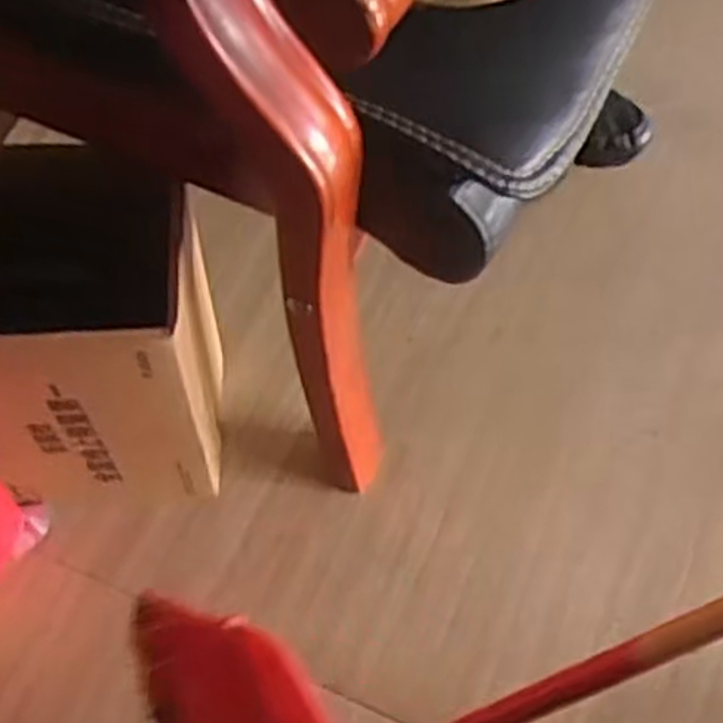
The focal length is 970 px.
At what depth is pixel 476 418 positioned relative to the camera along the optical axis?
1013 mm

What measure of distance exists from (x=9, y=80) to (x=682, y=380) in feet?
2.404

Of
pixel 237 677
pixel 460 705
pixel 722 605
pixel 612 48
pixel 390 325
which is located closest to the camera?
pixel 722 605

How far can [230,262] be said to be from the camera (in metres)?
0.916

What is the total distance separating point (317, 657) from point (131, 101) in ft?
1.714

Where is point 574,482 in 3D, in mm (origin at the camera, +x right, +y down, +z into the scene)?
(222, 126, 1005)

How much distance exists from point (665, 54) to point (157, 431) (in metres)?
0.770

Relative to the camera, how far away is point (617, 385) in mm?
1041

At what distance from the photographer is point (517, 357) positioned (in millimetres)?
1034

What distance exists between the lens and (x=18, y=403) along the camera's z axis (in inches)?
27.92

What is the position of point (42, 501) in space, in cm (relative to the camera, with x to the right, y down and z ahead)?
(-30.0, 13.2, 89.9)

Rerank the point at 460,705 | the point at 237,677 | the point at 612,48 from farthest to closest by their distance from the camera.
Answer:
the point at 460,705 → the point at 237,677 → the point at 612,48

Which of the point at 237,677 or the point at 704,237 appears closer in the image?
the point at 237,677

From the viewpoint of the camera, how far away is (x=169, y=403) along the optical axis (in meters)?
0.733

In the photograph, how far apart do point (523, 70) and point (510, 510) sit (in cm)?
49.9

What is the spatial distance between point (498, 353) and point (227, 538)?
346 millimetres

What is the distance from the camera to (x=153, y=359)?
2.170ft

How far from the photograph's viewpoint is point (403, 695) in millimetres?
884

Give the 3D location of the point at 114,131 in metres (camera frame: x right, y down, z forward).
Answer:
(-0.166, -0.154, 0.659)

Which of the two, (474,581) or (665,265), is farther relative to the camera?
(665,265)

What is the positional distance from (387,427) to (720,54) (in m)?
0.636

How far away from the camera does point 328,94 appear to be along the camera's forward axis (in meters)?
0.572
